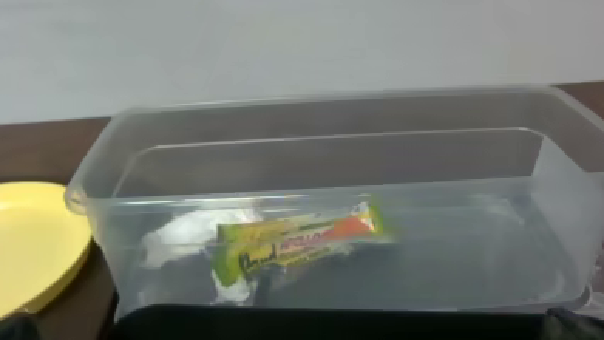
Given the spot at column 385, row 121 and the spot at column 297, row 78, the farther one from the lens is the spot at column 297, row 78.
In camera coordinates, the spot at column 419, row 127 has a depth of three hundred seventy-three millimetres.
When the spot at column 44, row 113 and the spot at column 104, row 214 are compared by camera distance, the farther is the spot at column 44, row 113.
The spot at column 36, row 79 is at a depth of five hundred seventy-eight millimetres.
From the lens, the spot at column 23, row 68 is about five hundred seventy-one millimetres away.
